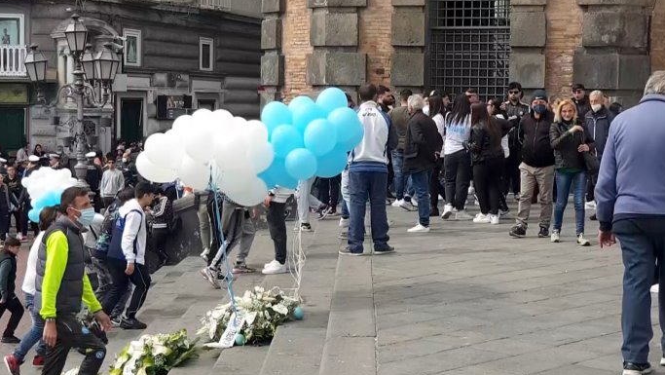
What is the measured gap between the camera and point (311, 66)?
69.7ft

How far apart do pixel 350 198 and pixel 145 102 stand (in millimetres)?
27810

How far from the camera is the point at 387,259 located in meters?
12.0

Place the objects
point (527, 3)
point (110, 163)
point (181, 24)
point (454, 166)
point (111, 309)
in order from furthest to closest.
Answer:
point (181, 24)
point (110, 163)
point (527, 3)
point (454, 166)
point (111, 309)

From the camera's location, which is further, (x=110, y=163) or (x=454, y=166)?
(x=110, y=163)

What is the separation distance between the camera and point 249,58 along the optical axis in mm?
44249

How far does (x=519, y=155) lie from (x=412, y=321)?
9436mm

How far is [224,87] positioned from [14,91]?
870 centimetres

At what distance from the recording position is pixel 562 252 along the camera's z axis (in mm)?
12515

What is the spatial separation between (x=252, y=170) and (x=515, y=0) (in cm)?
1155

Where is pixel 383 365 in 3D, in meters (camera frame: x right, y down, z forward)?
(0.32, 1.13, 7.29)

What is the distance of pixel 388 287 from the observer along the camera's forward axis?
1027 centimetres

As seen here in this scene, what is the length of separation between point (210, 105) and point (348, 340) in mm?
34868

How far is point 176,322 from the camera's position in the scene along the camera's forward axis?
1179 cm

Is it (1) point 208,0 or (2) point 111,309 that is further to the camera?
(1) point 208,0

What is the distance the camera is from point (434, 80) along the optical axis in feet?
69.4

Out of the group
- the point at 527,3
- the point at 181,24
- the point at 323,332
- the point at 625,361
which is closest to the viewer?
the point at 625,361

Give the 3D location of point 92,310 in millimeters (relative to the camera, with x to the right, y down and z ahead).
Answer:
(-2048, 1049, 9814)

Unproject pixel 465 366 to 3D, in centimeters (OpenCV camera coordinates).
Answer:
(84, 113, 725)

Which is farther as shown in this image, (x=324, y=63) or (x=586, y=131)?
(x=324, y=63)

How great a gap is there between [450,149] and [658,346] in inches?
330

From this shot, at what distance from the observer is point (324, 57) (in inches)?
824

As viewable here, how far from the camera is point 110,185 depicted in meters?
23.2
